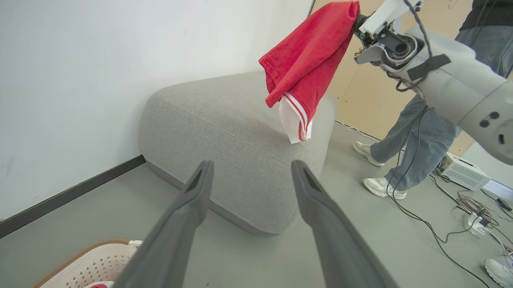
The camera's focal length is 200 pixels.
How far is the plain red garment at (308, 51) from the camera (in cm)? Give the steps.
Actual size: about 12.5 cm
Edge pixels: (283, 39), (337, 66)
Apparent size = sqrt((337 - 283)^2 + (66 - 39)^2) = 60 px
Distance = focal length * actual size / apparent size = 200 * 12.5 / 60 = 41.7 cm
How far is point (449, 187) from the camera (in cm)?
129.7
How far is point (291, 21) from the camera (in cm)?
134.0
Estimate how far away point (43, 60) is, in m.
0.366
